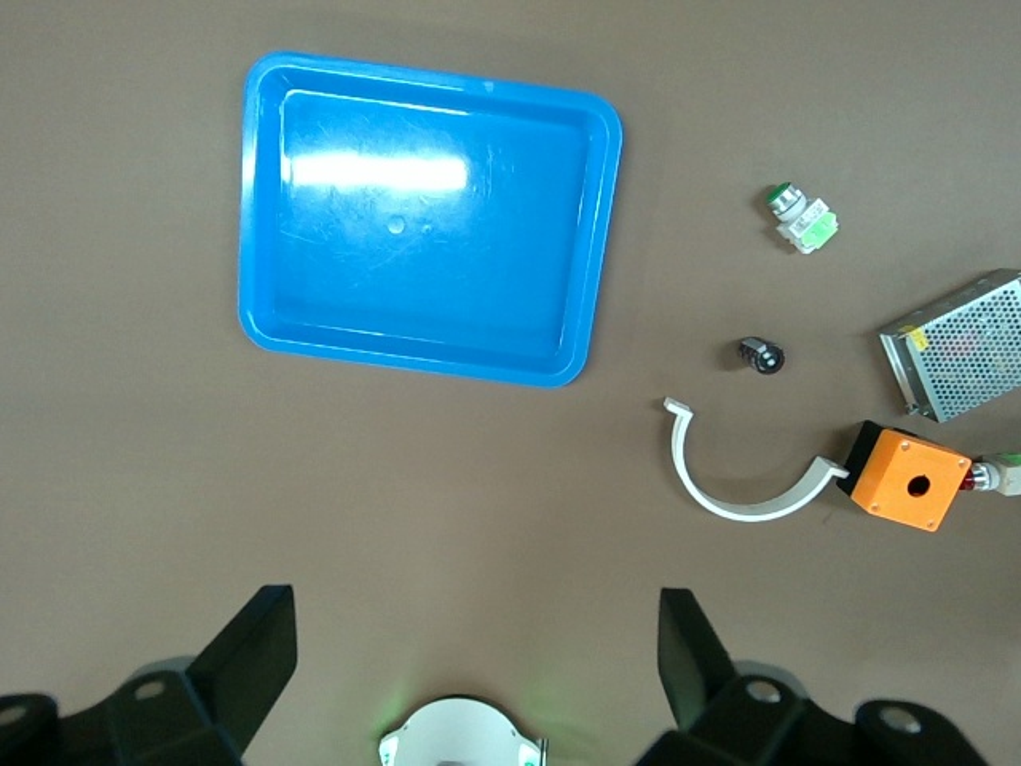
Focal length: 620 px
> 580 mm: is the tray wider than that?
no
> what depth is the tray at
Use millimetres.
583 mm
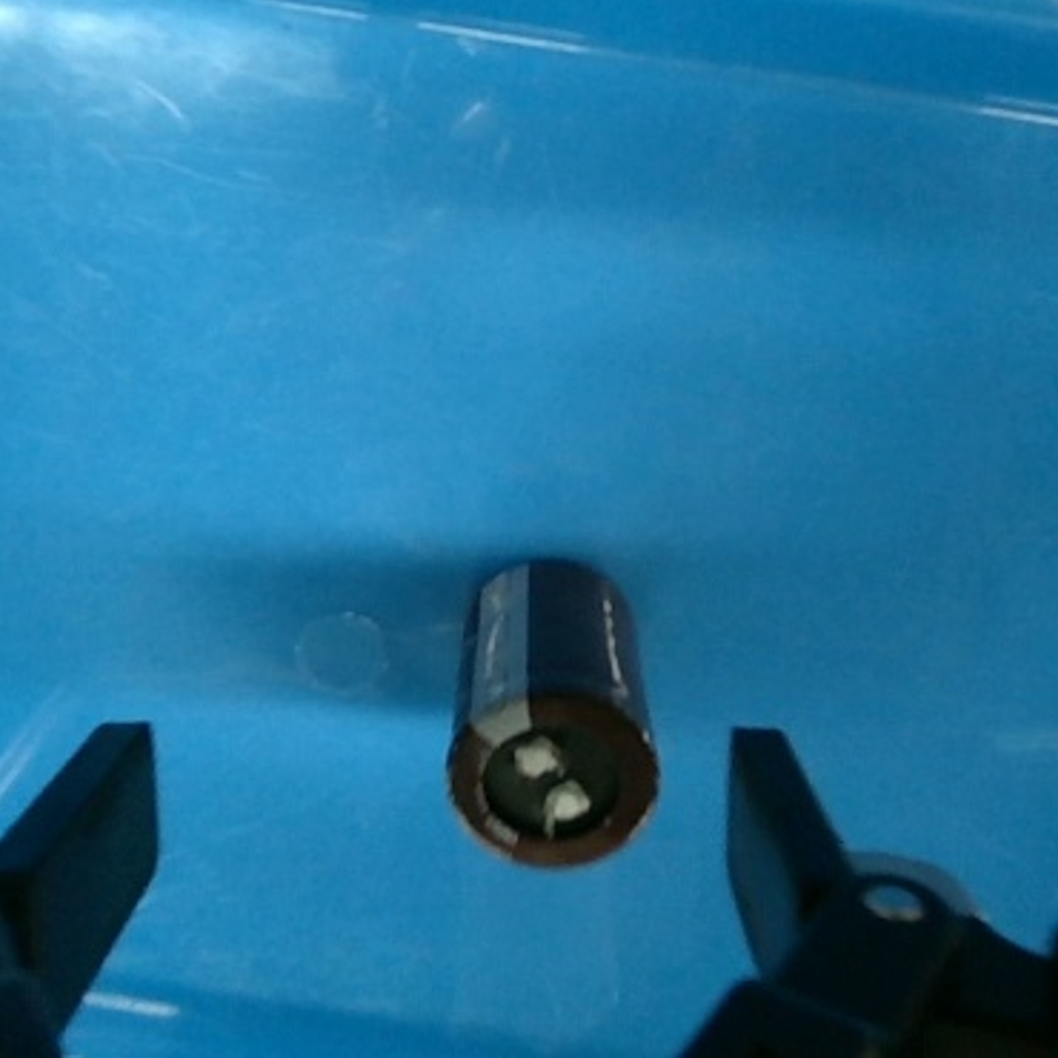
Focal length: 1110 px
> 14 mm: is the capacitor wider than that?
yes
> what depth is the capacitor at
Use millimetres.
155 mm
